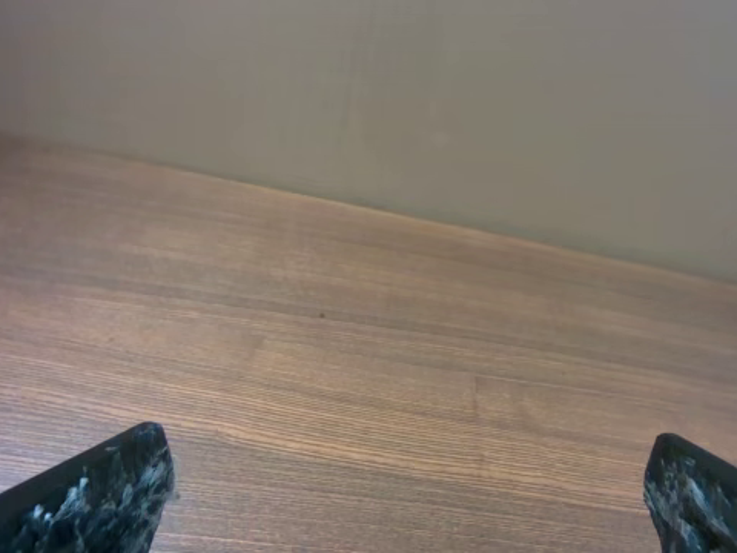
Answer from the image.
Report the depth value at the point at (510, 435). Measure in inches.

13.2 inches

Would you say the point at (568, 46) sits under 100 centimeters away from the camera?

yes

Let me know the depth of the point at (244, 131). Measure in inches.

23.9 inches

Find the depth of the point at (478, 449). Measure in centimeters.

32.1 centimeters

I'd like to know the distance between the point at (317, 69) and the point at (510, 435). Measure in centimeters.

43.5 centimeters

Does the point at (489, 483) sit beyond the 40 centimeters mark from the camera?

no

